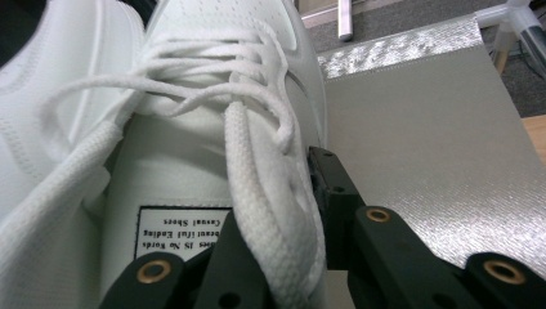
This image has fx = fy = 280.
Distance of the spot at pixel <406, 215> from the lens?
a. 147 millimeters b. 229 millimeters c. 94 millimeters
a
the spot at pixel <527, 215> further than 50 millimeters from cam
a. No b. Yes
b
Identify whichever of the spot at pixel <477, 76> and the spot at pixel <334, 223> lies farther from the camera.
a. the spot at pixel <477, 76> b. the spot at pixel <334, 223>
a
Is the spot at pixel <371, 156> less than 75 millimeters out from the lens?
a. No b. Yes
a
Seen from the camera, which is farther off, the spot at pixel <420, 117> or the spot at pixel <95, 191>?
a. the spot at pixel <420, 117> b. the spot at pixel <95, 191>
a
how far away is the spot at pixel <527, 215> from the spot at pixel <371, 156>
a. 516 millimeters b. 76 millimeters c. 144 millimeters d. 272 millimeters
b
